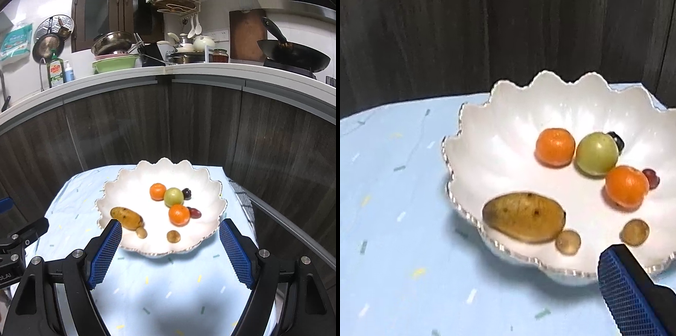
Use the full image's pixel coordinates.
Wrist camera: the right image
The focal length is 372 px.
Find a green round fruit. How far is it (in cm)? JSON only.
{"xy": [596, 152], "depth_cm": 37.7}
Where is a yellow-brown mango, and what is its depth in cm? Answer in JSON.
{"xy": [524, 217], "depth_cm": 30.9}
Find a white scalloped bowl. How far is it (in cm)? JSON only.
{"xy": [508, 124], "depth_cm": 43.6}
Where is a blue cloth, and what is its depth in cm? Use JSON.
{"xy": [410, 310], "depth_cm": 29.9}
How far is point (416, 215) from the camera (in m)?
0.381
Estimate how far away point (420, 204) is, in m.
0.391
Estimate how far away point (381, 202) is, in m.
0.394
